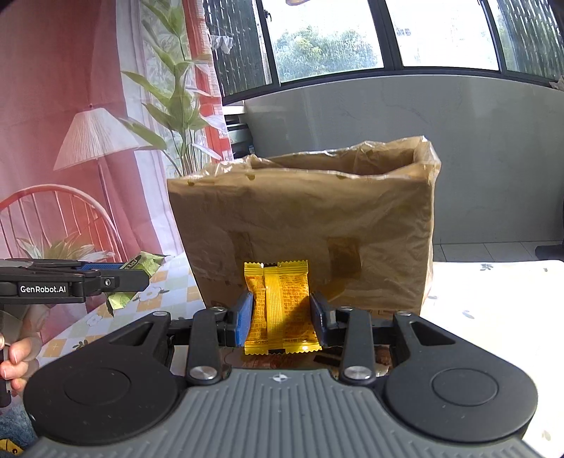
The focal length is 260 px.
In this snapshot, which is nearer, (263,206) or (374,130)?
(263,206)

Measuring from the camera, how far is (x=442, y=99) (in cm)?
106.5

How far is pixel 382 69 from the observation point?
1235mm

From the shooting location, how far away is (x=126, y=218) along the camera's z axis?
1.881 ft

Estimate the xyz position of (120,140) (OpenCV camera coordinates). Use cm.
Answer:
(-39.0, -22.6, 53.2)

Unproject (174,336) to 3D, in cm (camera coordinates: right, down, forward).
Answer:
(-3.8, 3.8, 8.5)

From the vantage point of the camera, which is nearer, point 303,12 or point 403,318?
point 403,318

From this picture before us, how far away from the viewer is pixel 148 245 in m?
0.636

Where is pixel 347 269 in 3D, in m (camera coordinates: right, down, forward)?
(0.059, 0.033, 0.222)

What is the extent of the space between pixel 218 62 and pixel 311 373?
78.99 inches

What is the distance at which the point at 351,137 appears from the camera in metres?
1.352

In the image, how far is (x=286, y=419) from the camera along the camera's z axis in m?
0.043

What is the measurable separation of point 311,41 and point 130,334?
173.8 centimetres

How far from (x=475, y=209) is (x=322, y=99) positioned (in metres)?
1.098

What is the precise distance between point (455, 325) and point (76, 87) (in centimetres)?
84.4

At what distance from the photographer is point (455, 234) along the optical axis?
133.7 centimetres

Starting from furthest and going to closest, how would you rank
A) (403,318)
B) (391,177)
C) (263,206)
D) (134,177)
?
(134,177) > (263,206) > (391,177) > (403,318)

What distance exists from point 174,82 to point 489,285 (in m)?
0.908

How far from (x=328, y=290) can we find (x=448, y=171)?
1380 mm

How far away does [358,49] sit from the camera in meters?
1.235

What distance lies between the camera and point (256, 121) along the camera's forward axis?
150.4 cm

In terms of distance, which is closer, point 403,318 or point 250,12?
point 403,318

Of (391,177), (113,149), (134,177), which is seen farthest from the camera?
(134,177)
